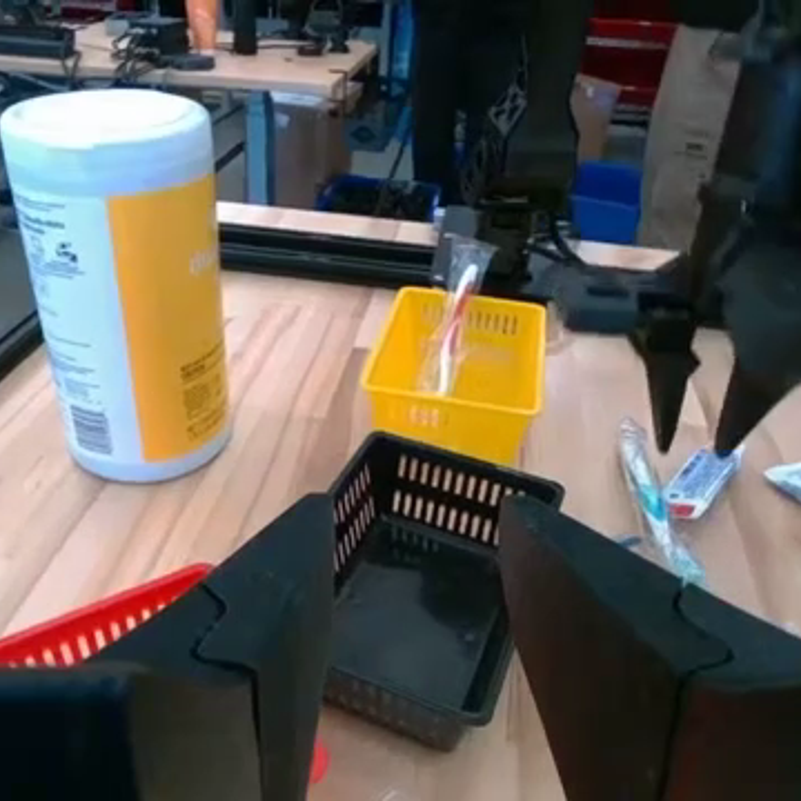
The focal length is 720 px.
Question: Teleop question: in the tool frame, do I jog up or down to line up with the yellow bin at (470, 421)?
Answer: Move the gripper down.

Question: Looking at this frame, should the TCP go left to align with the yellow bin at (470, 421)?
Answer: No

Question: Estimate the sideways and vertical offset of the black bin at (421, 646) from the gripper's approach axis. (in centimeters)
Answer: It's 2.3 cm right and 18.1 cm down in the gripper's frame.

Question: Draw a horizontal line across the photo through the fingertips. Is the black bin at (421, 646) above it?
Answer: No.

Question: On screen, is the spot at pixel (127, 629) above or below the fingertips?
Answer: In the photo, the spot at pixel (127, 629) is below the fingertips.

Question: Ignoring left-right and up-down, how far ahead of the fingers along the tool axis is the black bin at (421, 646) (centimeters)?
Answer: 20.3 cm.

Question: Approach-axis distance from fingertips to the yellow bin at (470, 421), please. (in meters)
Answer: It's 0.327 m.

